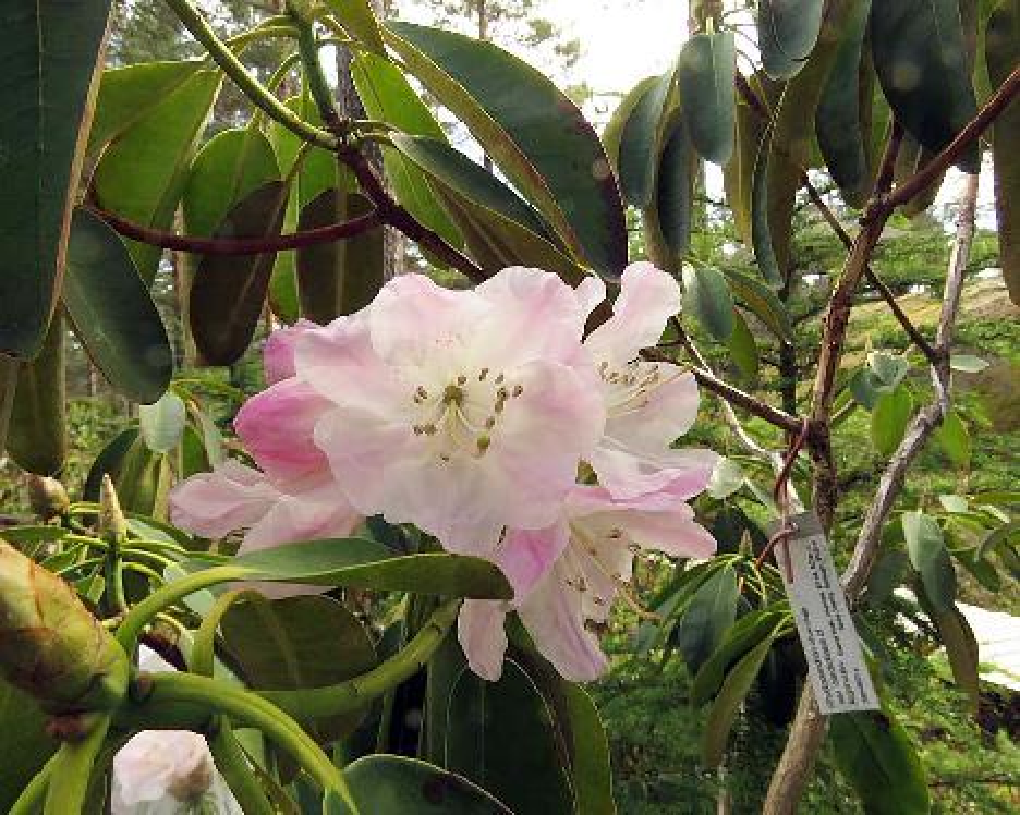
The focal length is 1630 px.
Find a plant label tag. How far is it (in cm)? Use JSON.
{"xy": [824, 619], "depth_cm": 74.6}
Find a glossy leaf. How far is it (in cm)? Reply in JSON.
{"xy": [373, 569], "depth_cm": 38.9}
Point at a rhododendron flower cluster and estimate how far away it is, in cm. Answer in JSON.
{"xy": [480, 443], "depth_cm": 44.2}
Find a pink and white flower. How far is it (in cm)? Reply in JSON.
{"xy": [458, 404], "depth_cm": 46.5}
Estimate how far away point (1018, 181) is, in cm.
67.7
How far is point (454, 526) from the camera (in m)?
0.432
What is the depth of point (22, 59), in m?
0.393
